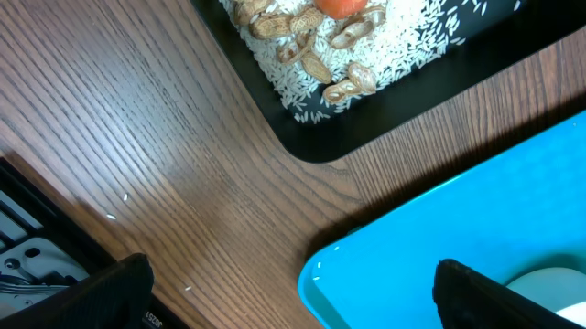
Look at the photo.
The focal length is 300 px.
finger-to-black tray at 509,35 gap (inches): 7.3
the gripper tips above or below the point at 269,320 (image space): above
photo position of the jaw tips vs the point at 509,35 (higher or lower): lower
